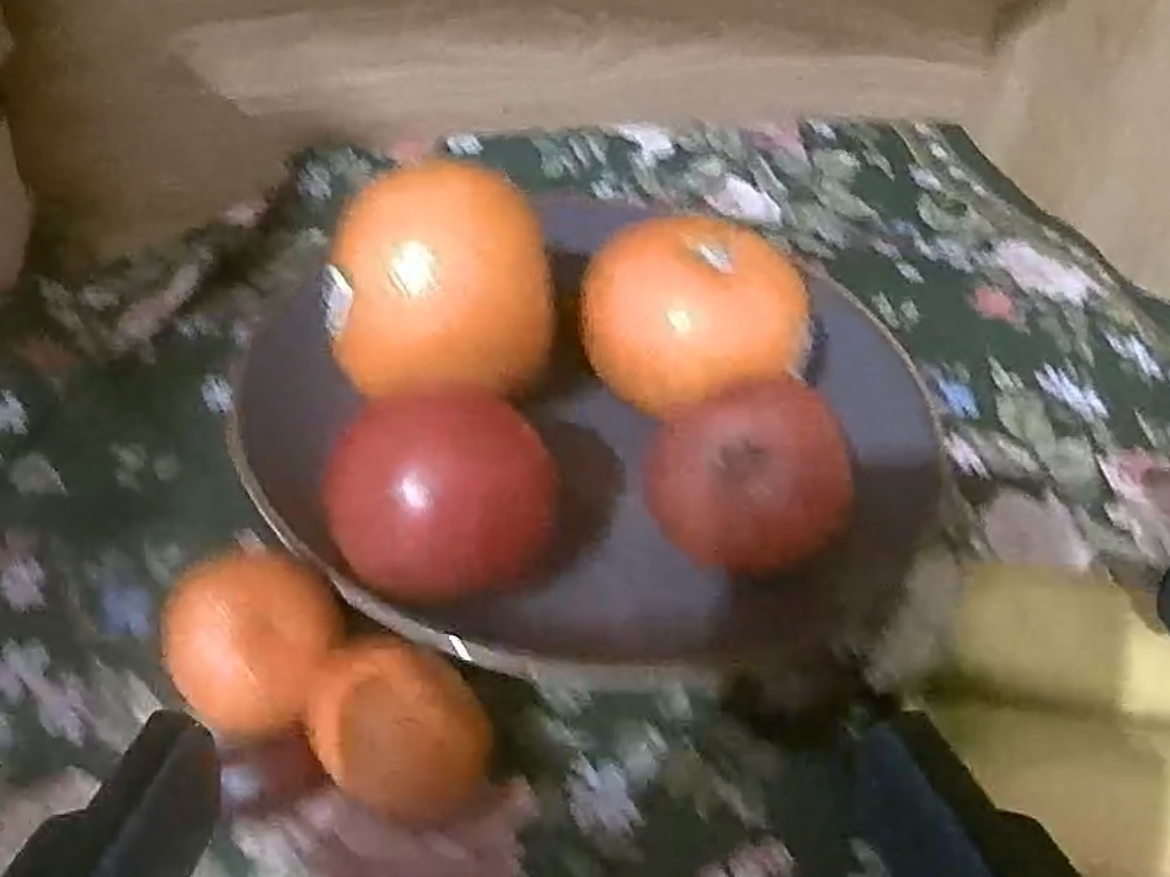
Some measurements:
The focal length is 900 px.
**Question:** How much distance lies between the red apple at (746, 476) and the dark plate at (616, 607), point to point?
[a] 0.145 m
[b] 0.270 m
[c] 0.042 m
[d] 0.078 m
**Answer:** c

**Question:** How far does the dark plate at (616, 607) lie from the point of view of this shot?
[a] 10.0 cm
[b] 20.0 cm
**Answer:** b

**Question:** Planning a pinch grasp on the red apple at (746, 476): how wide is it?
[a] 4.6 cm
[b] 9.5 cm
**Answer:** a

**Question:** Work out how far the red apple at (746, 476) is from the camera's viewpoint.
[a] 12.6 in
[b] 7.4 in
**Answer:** b

